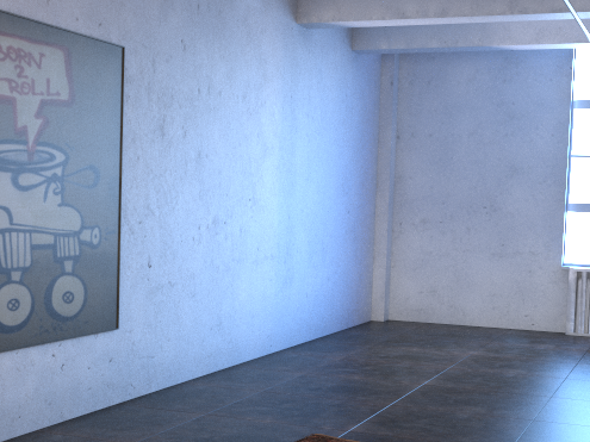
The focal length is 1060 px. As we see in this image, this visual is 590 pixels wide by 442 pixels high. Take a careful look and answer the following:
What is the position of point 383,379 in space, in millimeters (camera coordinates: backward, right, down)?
(-9578, 800, 1441)

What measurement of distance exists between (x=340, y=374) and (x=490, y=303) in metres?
4.94

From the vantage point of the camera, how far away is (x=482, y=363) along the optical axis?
35.4 ft

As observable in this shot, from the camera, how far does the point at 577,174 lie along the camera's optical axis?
548 inches

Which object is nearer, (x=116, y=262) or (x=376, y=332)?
(x=116, y=262)

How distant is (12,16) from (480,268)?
897 centimetres

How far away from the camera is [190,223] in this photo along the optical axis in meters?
9.06

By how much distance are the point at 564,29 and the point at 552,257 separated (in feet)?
10.2

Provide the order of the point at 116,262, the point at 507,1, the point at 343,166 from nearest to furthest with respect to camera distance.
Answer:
the point at 116,262, the point at 507,1, the point at 343,166

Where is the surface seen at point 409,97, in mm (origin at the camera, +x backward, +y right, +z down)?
(-14557, 1541, -1673)

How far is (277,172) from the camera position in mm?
10948

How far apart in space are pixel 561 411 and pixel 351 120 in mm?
5789

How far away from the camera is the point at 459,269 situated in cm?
1433

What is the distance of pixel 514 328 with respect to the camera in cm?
1408

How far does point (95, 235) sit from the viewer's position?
757 centimetres

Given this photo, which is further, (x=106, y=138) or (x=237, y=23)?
(x=237, y=23)

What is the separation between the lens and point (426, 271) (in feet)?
47.5

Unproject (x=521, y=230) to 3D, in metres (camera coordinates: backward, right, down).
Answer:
(-14.05, 2.96, 0.13)

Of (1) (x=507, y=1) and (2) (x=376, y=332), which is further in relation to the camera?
(2) (x=376, y=332)

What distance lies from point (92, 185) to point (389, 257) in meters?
7.60

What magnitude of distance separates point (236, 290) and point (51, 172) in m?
3.38

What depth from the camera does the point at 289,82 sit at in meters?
11.2

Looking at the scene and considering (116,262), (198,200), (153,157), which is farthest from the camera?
(198,200)
